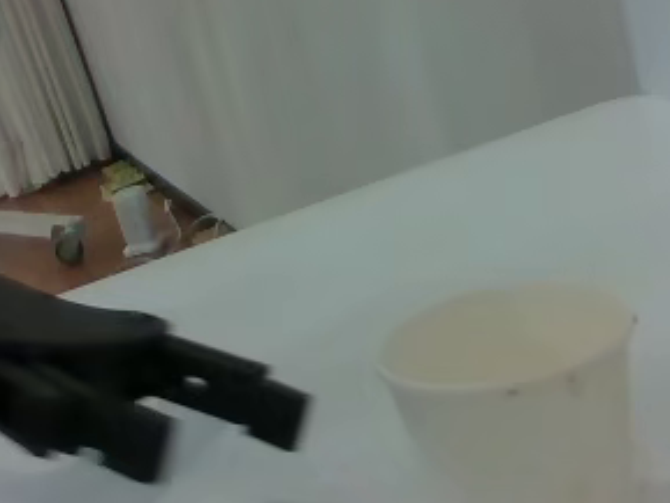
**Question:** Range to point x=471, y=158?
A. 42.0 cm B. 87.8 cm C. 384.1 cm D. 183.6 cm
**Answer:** B. 87.8 cm

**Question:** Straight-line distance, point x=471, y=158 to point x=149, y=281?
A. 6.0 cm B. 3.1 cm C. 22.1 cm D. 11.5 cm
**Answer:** C. 22.1 cm

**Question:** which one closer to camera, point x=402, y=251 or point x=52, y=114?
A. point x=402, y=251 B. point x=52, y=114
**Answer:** A. point x=402, y=251

